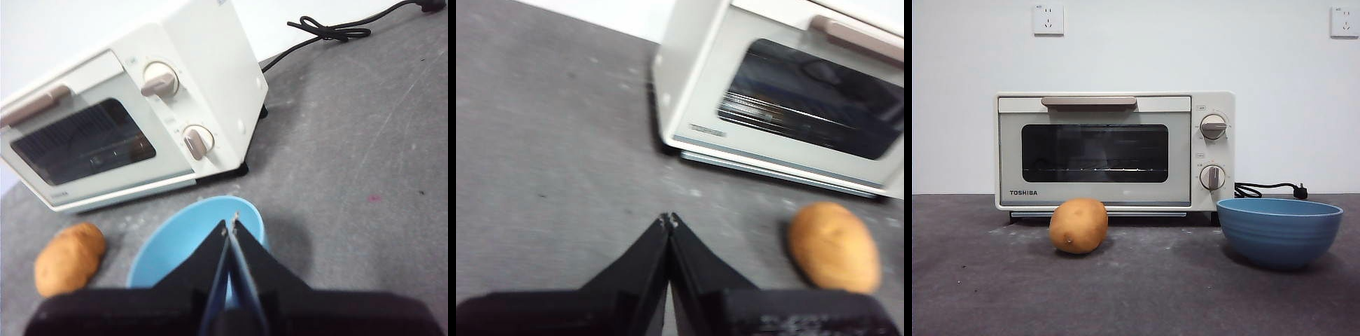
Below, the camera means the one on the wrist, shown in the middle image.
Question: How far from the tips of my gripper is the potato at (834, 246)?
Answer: 22cm

